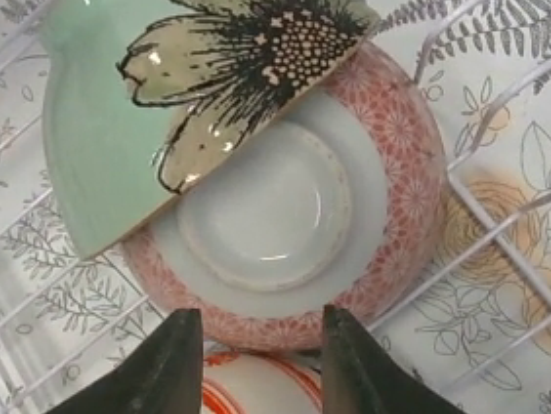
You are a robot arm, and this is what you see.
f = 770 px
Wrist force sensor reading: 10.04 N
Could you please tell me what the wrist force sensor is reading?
The wrist force sensor is reading 10.04 N.
how far away is the pinkish-red patterned bowl at x=286, y=229 from the camera in this shot
Measure in cm.
20.9 cm
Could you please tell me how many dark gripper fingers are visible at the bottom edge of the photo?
Two gripper fingers.
How far is the spot at pixel x=438, y=96 from where the picture was taken? Measure in cm.
29.5 cm
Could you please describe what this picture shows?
A pale green dish with a large flower design leans over an upturned white bowl with a pinkish-red patterned band in a white wire rack, with part of a red-striped white dish below and a botanical-print surface behind.
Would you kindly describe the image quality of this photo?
The photo is slightly soft and low in detail, but the lighting is bright enough to see things clearly.
